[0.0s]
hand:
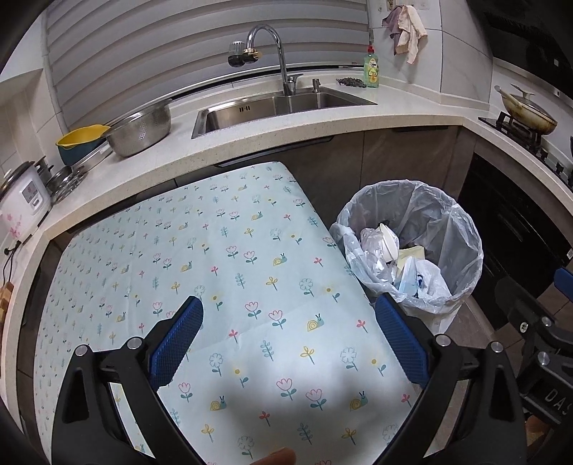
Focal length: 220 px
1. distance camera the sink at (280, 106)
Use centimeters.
Roughly 84.3 cm from the viewpoint.
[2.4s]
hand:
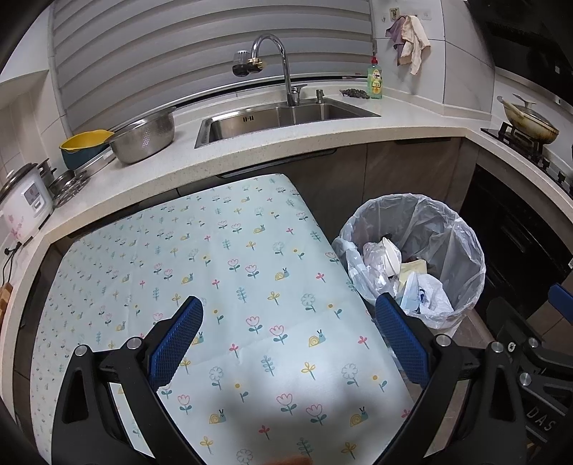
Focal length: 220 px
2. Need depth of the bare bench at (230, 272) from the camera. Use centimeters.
It's 29.3 cm away.
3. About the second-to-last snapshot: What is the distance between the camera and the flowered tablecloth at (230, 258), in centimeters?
Somewhere near 29.8 cm.
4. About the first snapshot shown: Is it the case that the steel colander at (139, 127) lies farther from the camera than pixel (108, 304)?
Yes.
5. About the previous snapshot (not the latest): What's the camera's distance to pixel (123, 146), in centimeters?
I'd estimate 50.4 cm.
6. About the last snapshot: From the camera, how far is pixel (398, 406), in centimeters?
Approximately 14.2 cm.
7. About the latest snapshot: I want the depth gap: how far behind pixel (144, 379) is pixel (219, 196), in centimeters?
40.0 cm more distance.
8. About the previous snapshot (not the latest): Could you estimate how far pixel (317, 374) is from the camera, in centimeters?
About 18.0 cm from the camera.
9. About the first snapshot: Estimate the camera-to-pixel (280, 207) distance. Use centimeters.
36.1 cm, roughly.
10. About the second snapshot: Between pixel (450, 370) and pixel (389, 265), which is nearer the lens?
Pixel (450, 370) is closer to the camera.
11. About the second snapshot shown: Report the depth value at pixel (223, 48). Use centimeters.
Estimated at 69.4 cm.
